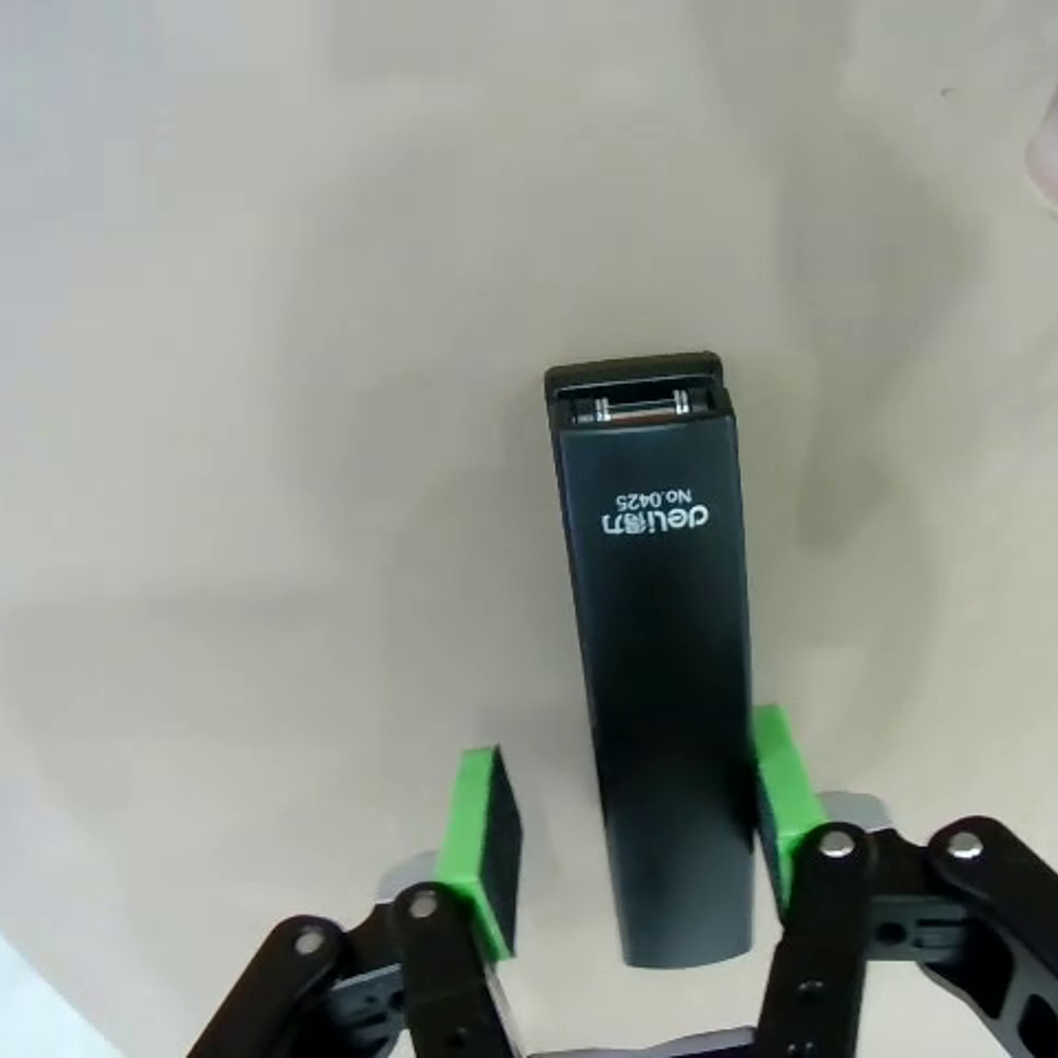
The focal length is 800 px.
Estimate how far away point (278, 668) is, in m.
0.176
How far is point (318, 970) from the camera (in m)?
0.092
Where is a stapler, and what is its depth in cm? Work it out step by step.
Location: (651, 684)
Edges: (585, 672), (751, 650)
Apparent span = sqrt((751 - 585)^2 + (672 - 650)^2) = 167 px
Physical span: about 2.7 cm
Depth = focal length * physical span / apparent span = 800 * 2.7 / 167 = 12.9 cm
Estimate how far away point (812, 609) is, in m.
0.175
